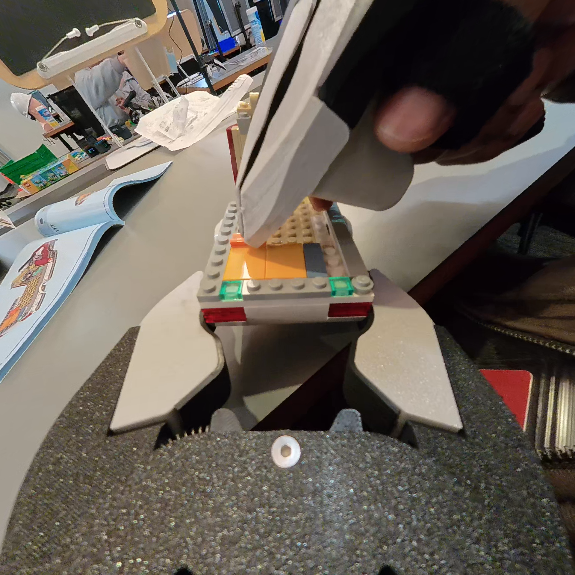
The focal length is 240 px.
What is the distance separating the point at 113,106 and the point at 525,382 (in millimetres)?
2611

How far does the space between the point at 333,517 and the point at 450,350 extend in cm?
6.0

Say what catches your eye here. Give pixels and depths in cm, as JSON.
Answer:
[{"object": "brick-built car model", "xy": [284, 280], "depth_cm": 9.1}, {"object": "small orange tile", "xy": [237, 240], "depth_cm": 10.8}]

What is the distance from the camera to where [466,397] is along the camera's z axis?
6.4 centimetres

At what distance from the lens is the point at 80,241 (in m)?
0.27

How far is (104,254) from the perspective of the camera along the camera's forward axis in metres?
0.27

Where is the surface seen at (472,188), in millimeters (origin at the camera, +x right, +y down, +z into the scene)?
(126, -68, 164)

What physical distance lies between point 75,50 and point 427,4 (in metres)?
0.68

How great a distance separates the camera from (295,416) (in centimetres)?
12.0

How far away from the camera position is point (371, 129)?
3.16 inches

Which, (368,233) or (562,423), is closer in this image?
(562,423)

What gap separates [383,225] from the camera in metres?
0.17

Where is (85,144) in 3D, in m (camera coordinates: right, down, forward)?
(-1.167, -0.828, 1.394)

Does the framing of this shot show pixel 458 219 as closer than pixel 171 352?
No

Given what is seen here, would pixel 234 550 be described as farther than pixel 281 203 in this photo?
No

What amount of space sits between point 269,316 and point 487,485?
7.1 cm

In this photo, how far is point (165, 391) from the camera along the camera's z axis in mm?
65

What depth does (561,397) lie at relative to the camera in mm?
91
